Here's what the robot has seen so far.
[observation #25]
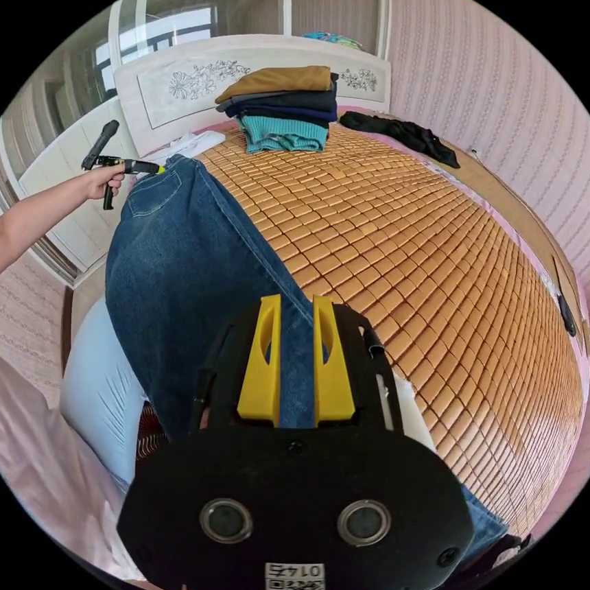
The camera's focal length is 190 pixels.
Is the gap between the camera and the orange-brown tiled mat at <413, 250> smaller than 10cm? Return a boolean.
false
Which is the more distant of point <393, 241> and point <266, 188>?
Point <266, 188> is further away.
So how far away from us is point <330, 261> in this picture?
29cm or so.
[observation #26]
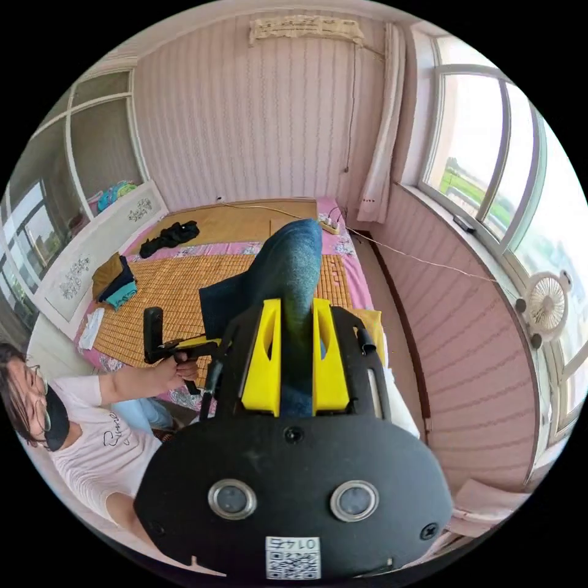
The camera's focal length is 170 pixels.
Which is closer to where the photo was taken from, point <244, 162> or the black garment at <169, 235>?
The closer one is the black garment at <169, 235>.
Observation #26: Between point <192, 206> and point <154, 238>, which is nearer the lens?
The nearer one is point <154, 238>.
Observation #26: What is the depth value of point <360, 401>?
Point <360, 401> sits about 6cm away.
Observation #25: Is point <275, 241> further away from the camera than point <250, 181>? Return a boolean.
false
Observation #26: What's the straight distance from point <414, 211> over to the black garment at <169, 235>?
Roughly 219cm in a straight line.
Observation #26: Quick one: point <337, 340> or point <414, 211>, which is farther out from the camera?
That would be point <414, 211>.
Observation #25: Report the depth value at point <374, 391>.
About 6cm.
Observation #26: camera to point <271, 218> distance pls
Looks like 147cm.
